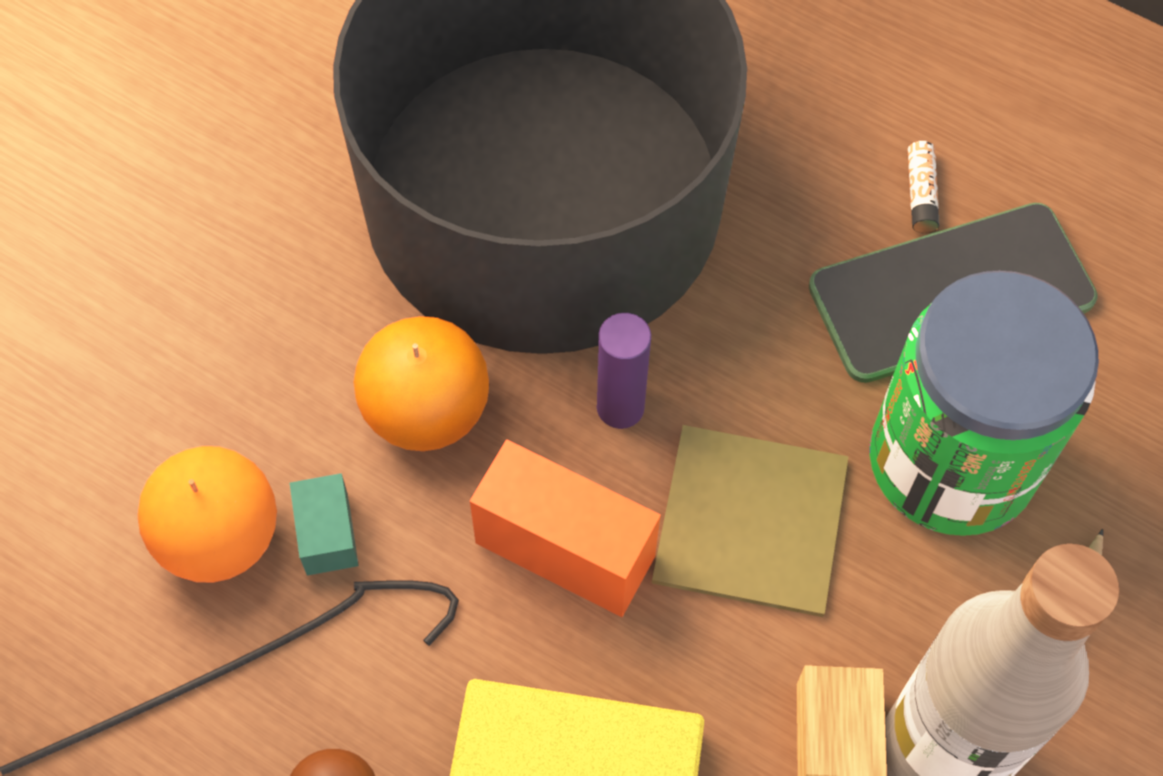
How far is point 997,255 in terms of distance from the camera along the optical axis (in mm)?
911

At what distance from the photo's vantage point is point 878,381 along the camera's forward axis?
88.8cm

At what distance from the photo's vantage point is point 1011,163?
946 mm

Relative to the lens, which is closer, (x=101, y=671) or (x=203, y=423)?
(x=101, y=671)

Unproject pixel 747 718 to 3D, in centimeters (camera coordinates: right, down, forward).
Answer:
(7.8, 15.5, 81.1)

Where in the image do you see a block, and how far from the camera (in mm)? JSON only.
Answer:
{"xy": [564, 527], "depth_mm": 793}

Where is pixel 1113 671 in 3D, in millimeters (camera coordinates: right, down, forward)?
(254, 135, 822)

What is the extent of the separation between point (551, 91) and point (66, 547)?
35.8 cm

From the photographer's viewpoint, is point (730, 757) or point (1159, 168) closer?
point (730, 757)

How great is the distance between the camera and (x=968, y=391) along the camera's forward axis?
746 millimetres

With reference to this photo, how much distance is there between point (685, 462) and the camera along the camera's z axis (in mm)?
862

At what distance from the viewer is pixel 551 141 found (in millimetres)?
946

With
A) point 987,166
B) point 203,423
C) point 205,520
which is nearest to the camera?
point 205,520

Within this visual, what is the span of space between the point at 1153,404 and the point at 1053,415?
0.169 m

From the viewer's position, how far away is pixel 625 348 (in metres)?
0.805

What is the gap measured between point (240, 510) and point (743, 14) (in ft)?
1.366

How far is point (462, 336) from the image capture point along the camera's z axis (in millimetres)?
840

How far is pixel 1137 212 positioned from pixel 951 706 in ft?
1.221
